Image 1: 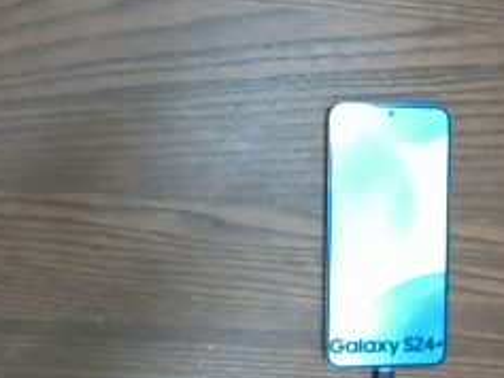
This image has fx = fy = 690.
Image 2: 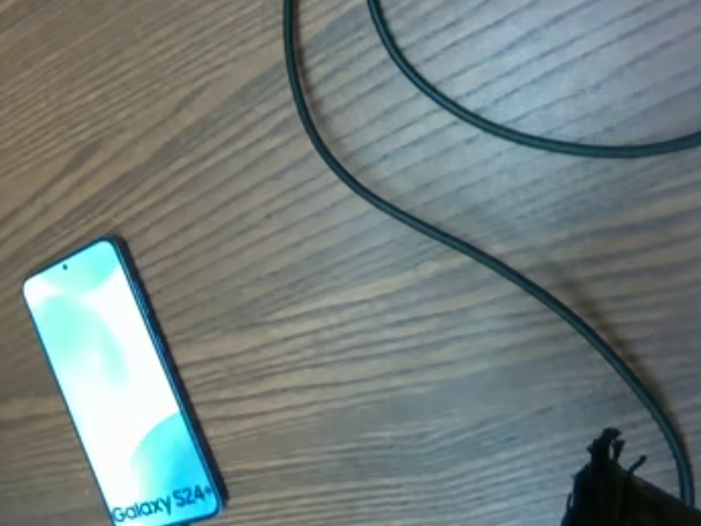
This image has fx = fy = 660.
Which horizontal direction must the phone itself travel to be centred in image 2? right
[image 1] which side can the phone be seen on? right
